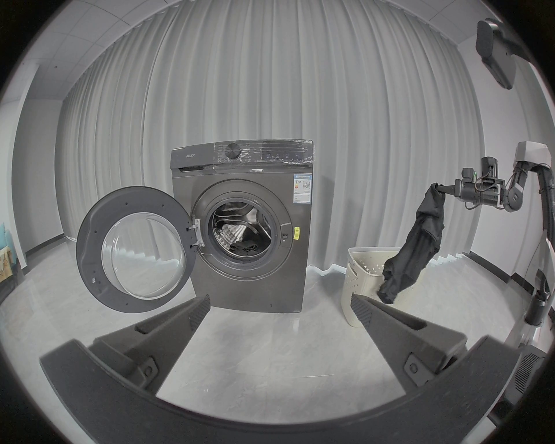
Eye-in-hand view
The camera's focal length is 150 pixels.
Tell me which of pixel (179, 247) and pixel (150, 261) sits nearer to the lens.

pixel (179, 247)

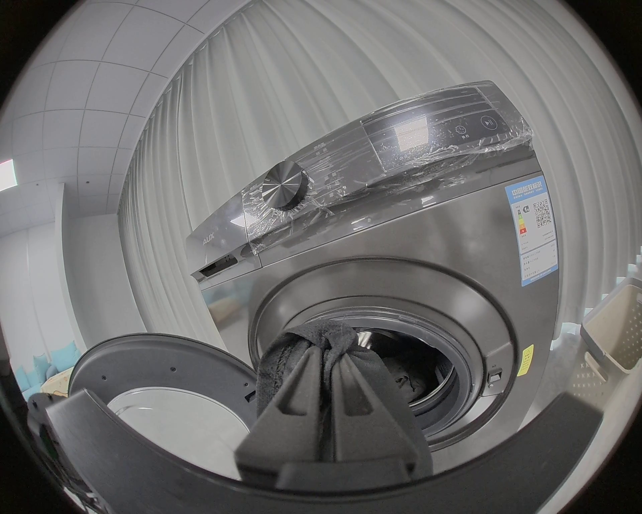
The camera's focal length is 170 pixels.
Tell me which of pixel (218, 352) and pixel (184, 220) sits nearer to the lens.

pixel (218, 352)

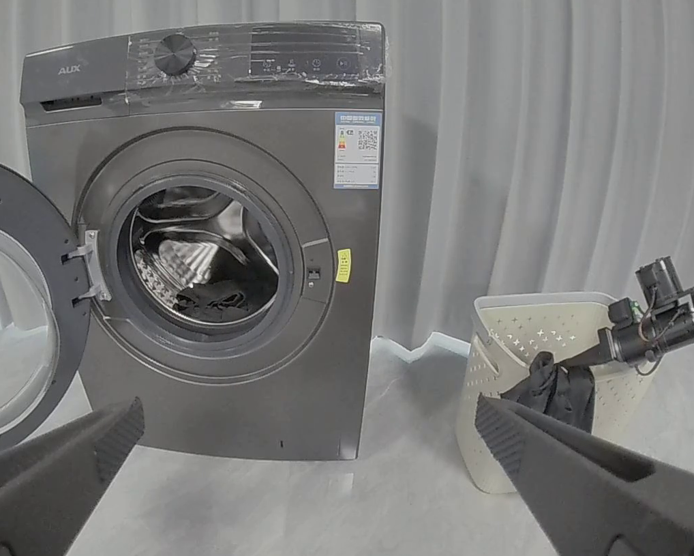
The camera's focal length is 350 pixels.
Tell me which of pixel (233, 125) and pixel (487, 55) sits nearer to the lens.

pixel (233, 125)

